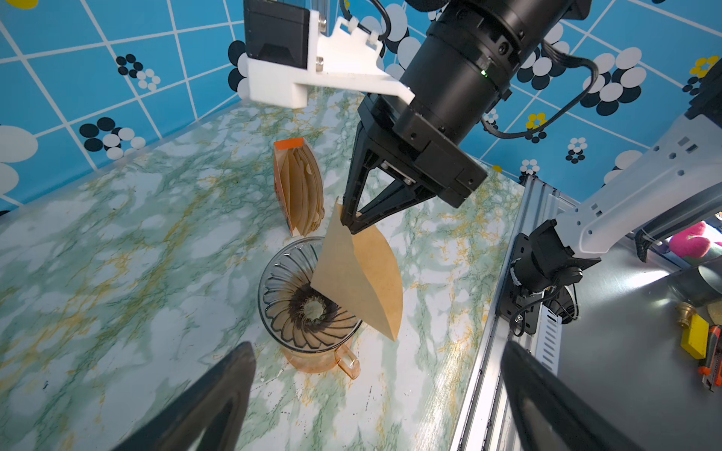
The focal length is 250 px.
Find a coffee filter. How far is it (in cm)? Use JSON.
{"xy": [359, 273], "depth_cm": 22.0}
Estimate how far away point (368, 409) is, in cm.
34.2
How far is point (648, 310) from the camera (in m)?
0.52
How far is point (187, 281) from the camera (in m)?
0.39
